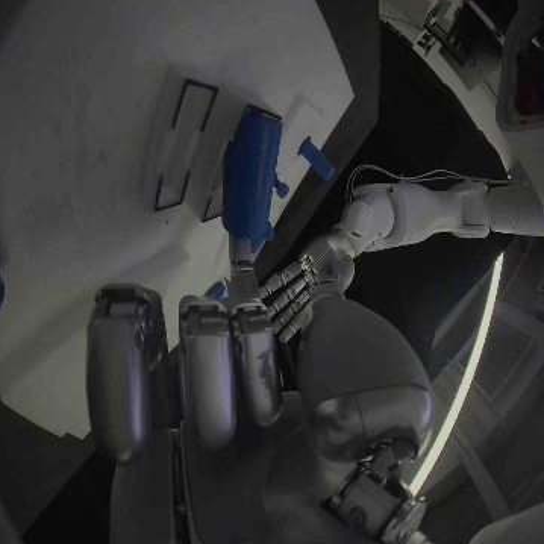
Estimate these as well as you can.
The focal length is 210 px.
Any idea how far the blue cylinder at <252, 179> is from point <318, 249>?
22.4 centimetres.

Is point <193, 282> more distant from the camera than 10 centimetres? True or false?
True.

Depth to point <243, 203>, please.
11.9 centimetres.

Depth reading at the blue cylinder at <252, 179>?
11.2 centimetres.

